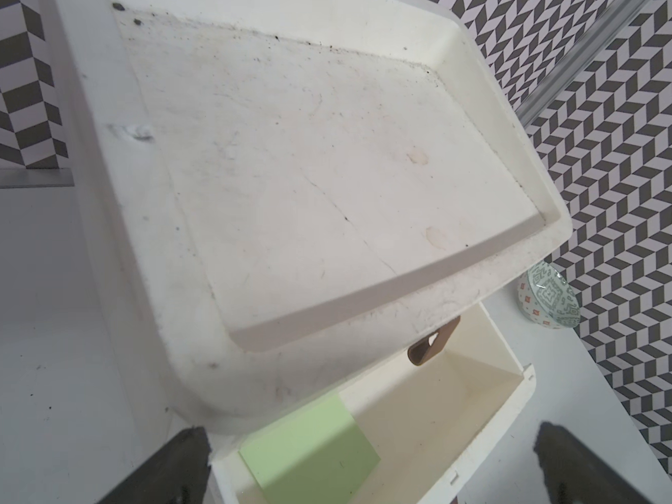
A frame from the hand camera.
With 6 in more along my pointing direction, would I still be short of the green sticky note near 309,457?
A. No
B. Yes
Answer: A. No
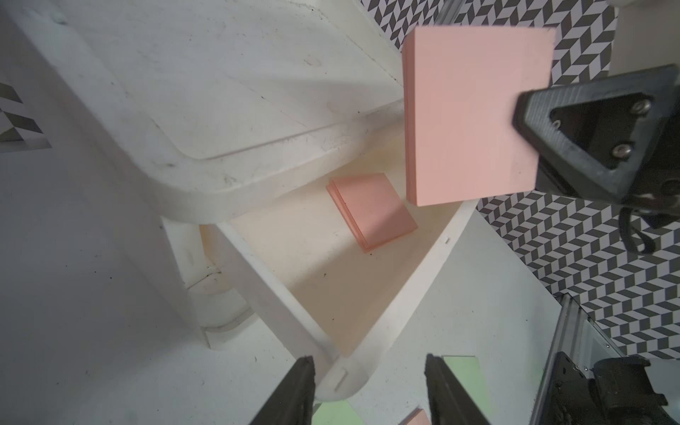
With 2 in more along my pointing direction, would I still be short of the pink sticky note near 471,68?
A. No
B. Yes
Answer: B. Yes
